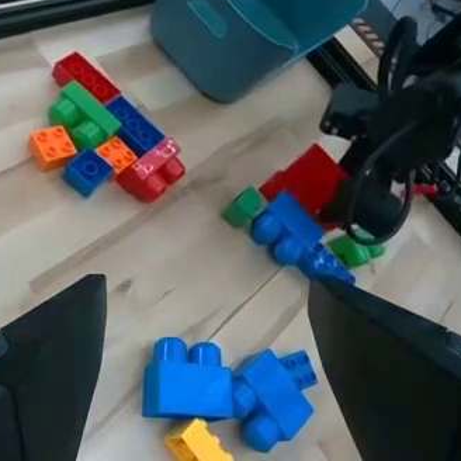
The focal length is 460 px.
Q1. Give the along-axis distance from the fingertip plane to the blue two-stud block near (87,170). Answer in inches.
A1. 12.0 inches

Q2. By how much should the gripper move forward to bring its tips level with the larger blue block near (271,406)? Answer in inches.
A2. 7.8 inches

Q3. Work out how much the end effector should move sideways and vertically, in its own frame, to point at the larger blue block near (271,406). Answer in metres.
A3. 0.073 metres right, then 0.220 metres down

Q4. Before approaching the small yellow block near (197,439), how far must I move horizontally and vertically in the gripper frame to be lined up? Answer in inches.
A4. 0.4 inches right, then 8.4 inches down

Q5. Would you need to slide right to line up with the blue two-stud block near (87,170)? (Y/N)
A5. N

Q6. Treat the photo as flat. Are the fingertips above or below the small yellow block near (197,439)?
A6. above

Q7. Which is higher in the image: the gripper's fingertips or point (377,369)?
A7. the gripper's fingertips

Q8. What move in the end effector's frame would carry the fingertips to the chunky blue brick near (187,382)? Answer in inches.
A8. 0.1 inches right, then 7.3 inches down, then 7.3 inches forward

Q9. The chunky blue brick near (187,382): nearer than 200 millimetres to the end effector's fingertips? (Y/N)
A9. N

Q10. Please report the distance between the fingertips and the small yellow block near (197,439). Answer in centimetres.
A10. 26.6 centimetres

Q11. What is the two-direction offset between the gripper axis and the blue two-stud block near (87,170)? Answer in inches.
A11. 3.3 inches left, then 2.0 inches down

